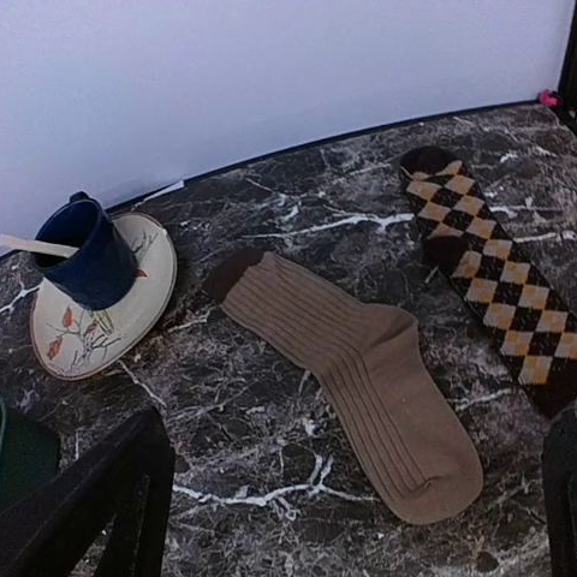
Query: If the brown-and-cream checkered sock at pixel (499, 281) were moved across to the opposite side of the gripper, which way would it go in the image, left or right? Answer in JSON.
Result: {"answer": "left"}
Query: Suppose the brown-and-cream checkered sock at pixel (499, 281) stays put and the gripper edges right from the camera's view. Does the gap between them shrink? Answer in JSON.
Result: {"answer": "yes"}
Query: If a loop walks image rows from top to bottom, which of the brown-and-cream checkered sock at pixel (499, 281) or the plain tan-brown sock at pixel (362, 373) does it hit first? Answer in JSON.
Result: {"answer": "the brown-and-cream checkered sock"}
